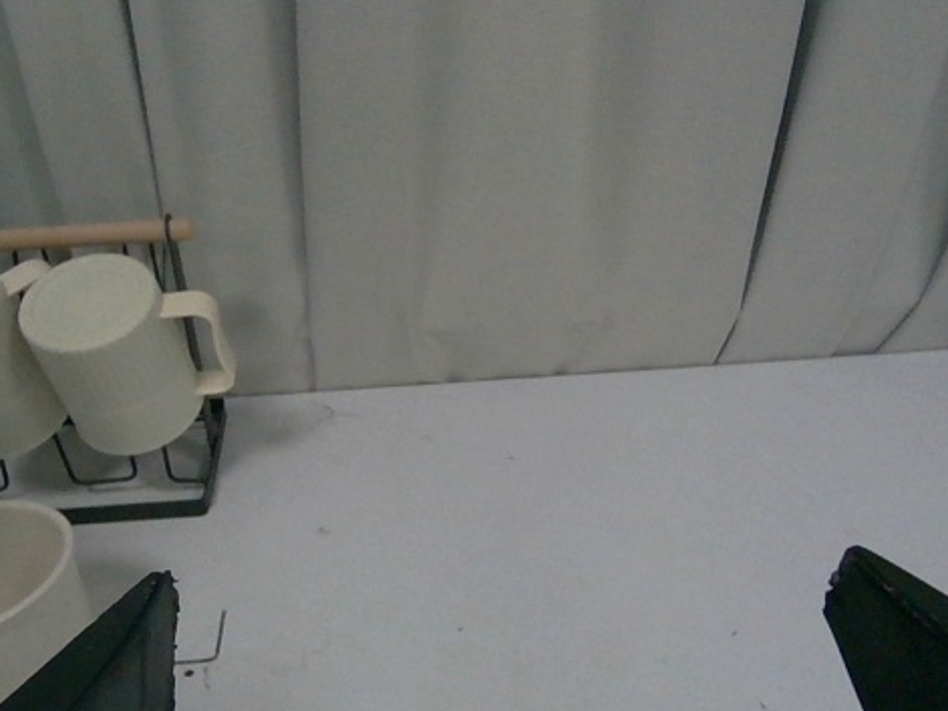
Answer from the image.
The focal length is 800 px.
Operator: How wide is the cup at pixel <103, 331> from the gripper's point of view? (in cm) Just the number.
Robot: 9.8
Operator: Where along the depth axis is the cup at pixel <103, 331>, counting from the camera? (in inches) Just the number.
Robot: 16.5
